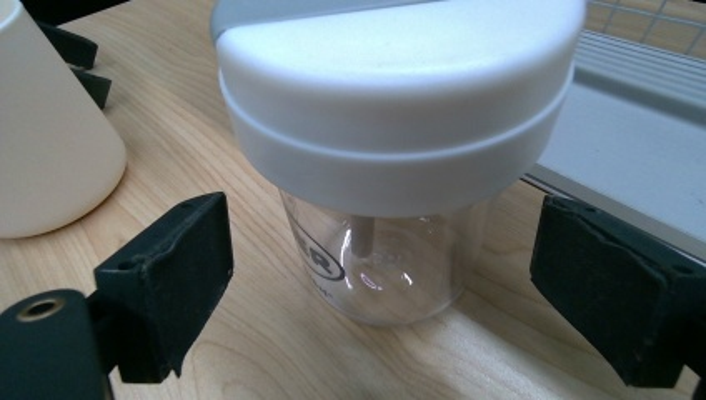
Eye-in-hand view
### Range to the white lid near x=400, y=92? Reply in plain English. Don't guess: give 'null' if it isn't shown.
Somewhere near 0.060 m.

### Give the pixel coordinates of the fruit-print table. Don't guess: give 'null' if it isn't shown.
null

